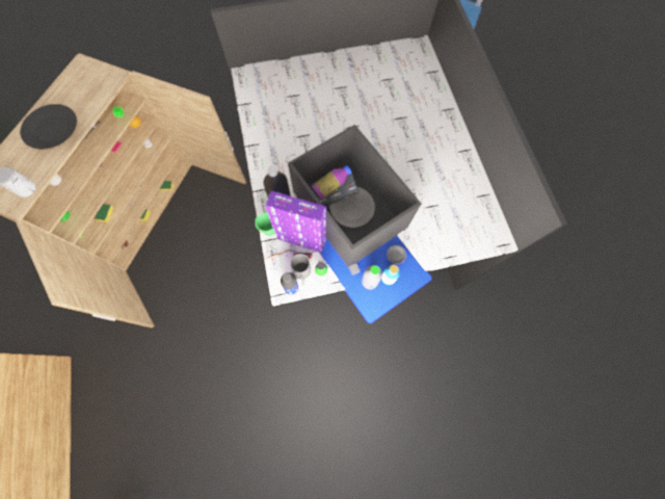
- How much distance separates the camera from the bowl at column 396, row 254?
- Approximately 1.37 m.
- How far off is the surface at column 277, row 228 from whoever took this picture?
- Close to 1.26 m.
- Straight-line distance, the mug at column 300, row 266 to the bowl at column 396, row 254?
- Straight line: 0.38 m.
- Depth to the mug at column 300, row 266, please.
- The depth is 1.35 m.
